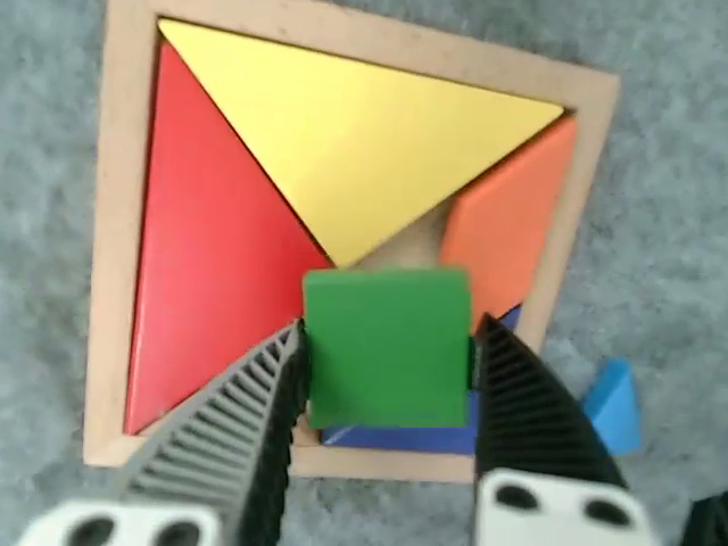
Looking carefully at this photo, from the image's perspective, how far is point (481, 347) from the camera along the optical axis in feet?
0.374

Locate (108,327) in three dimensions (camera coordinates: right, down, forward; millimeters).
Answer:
(-66, 15, 140)

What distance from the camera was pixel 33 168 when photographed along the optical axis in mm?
127

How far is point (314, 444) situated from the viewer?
0.503 feet

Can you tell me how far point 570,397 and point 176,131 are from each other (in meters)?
0.107

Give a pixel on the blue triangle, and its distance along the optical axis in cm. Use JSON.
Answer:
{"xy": [614, 403], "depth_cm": 15.2}

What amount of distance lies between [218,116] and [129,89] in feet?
0.069

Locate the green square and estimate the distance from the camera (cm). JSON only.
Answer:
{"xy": [387, 364], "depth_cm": 12.7}

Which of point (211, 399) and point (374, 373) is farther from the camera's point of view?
point (374, 373)

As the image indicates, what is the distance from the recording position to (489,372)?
0.105 meters

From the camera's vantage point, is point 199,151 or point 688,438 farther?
point 688,438

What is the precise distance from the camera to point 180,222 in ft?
0.442

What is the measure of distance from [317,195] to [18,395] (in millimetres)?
103

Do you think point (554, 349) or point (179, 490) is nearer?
point (179, 490)

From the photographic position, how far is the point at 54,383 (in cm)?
14.8

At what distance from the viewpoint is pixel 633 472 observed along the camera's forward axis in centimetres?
17.2

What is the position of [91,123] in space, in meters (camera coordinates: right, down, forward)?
(-0.063, -0.036, 0.124)

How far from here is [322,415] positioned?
0.433ft

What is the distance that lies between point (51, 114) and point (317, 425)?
0.329 ft
